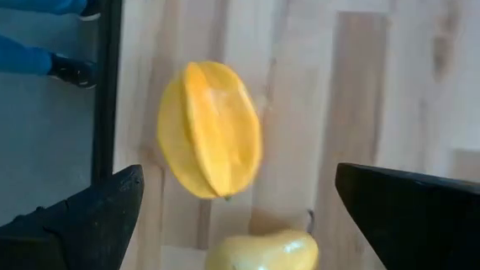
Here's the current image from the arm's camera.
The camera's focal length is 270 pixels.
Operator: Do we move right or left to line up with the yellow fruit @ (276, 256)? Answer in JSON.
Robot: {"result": "right"}
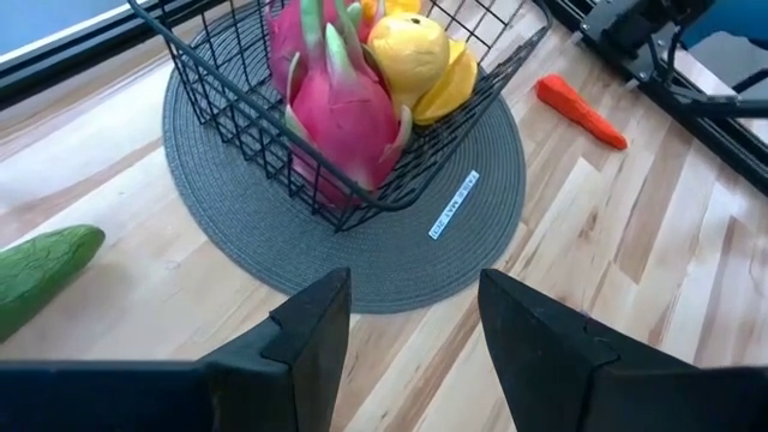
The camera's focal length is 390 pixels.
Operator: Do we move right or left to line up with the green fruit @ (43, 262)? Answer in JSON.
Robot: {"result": "left"}
